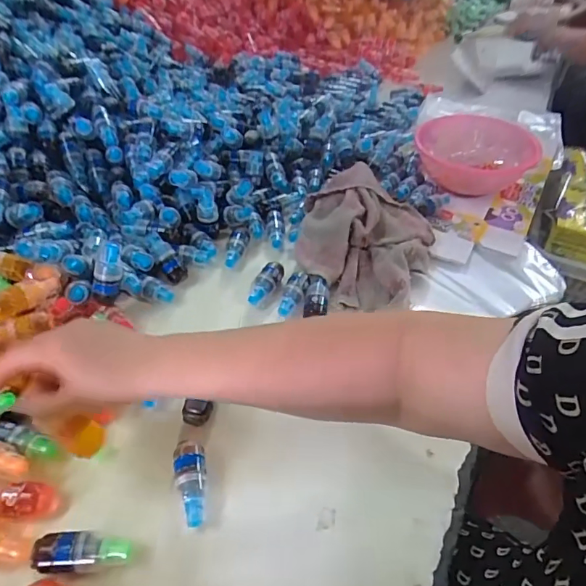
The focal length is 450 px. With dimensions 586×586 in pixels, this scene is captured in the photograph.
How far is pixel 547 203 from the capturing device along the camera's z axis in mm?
800

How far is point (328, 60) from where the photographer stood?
4.100ft

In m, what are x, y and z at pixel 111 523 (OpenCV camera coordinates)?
(-0.162, 0.206, 0.402)

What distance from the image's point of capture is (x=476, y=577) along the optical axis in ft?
1.359

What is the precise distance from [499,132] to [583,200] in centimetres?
20.5

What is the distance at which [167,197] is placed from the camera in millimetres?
707

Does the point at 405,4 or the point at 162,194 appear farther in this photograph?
the point at 405,4

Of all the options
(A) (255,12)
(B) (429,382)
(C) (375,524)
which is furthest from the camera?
(A) (255,12)

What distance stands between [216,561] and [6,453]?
0.214 m

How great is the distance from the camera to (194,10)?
126.3cm

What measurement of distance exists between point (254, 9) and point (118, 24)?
0.491 m

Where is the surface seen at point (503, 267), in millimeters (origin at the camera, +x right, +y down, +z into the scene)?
(309, -38, 661)

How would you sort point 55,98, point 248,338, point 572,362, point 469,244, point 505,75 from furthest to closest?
point 505,75 → point 55,98 → point 469,244 → point 248,338 → point 572,362

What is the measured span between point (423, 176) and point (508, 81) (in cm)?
67.1

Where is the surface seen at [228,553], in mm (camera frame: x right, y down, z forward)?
(-56, 229, 395)

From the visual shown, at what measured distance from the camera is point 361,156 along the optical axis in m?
0.808

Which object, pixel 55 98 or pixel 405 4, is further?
pixel 405 4

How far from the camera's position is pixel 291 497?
1.408 feet

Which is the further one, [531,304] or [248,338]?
[531,304]

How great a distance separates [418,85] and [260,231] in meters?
0.719

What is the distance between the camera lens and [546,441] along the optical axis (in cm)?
26.2

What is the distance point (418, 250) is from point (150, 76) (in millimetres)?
707

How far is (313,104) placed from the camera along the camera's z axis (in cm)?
97.6
